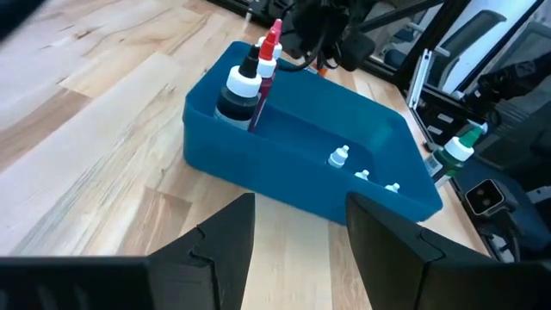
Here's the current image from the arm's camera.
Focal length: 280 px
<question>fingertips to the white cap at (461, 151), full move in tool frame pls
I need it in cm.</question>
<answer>right by 20.0 cm; down by 4.6 cm; forward by 20.3 cm</answer>
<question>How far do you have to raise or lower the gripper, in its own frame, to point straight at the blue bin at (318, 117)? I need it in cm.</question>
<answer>down by 2.9 cm</answer>
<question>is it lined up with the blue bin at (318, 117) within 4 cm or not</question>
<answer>no</answer>
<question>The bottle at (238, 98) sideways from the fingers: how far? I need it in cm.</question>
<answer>left by 4.3 cm</answer>
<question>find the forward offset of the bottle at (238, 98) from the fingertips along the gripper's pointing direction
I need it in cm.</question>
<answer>13.8 cm</answer>
